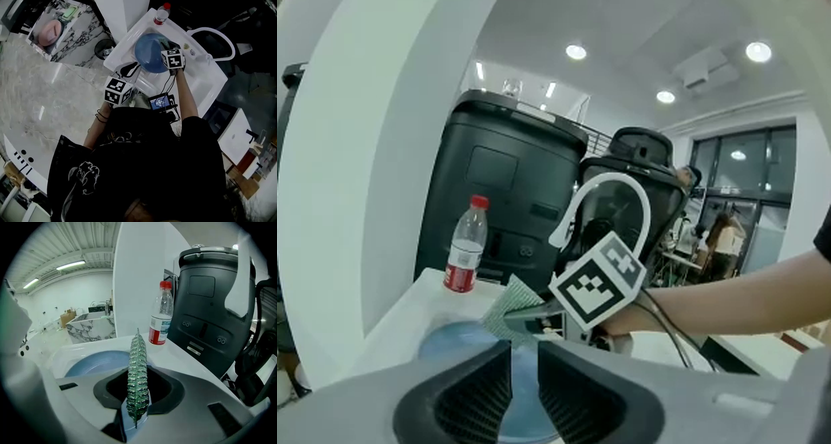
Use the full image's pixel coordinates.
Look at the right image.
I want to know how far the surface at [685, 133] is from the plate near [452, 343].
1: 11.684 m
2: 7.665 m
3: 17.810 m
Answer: 2: 7.665 m
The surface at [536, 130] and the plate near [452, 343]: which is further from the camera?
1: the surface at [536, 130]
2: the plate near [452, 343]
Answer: 1: the surface at [536, 130]
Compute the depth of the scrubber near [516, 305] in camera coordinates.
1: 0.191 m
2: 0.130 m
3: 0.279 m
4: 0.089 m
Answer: 3: 0.279 m
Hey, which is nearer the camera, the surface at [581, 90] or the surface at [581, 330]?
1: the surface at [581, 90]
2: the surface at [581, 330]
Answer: 2: the surface at [581, 330]
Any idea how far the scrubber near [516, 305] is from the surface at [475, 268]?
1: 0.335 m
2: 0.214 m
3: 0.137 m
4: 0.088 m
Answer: 3: 0.137 m
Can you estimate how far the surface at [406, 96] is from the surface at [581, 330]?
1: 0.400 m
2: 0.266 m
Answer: 1: 0.400 m
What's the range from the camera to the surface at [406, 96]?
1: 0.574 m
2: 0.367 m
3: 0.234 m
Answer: 3: 0.234 m
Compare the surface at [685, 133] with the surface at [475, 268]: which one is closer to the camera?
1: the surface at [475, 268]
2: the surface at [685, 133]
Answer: 1: the surface at [475, 268]
